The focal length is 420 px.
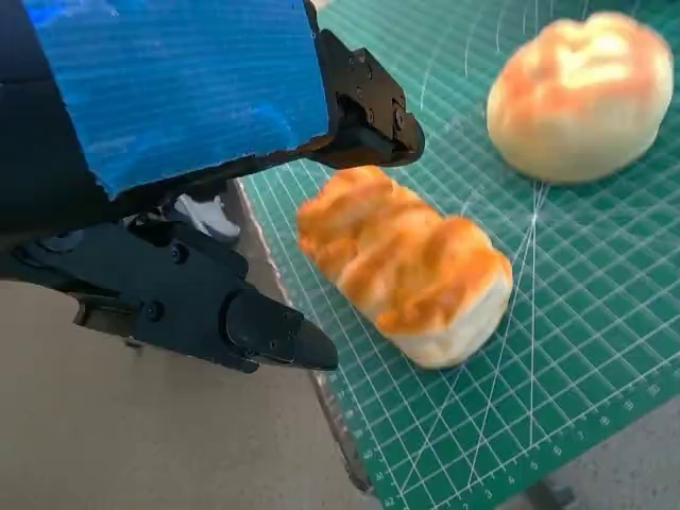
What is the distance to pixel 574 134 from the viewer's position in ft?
0.580

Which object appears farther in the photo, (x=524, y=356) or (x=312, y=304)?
(x=312, y=304)

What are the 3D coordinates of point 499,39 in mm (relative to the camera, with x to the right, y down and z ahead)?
(108, -146, 277)

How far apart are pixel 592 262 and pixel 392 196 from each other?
0.090 meters

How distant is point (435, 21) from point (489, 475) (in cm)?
31.4

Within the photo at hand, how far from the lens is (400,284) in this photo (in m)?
0.169

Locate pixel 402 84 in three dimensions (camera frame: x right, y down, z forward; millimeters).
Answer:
(46, -125, 299)

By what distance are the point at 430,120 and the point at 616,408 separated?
0.622 ft

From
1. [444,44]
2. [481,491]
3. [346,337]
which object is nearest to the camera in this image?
[481,491]

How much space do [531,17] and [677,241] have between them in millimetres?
188

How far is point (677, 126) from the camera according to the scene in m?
0.191

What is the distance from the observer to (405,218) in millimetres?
176

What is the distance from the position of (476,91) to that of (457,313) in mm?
171

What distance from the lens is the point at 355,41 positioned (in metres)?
0.359

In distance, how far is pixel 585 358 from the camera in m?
0.159

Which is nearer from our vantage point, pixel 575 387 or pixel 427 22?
pixel 575 387

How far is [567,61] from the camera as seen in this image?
17.8cm

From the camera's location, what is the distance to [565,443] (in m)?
0.149

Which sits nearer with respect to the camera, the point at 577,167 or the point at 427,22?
the point at 577,167

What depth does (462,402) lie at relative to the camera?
0.563ft

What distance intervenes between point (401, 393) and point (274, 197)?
17.1cm

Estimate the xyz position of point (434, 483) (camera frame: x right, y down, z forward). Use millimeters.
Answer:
(37, 88, 161)

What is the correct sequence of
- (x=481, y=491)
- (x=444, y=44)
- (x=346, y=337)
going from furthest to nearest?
(x=444, y=44) > (x=346, y=337) > (x=481, y=491)
